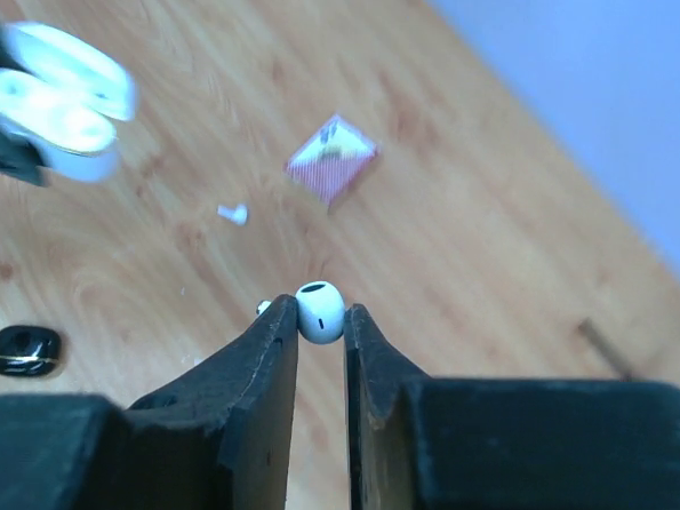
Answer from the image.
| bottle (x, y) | Not visible. |
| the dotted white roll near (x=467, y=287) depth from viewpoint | Can't see any dotted white roll. |
| sensor-to-point (x=309, y=197) distance | 529 mm. |
